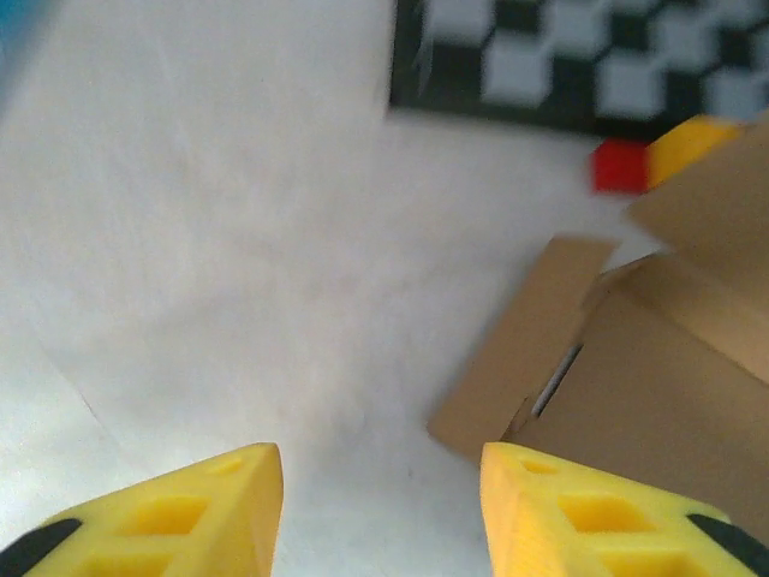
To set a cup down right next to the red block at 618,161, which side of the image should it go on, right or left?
Right.
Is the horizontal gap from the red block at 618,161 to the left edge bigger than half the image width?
Yes.
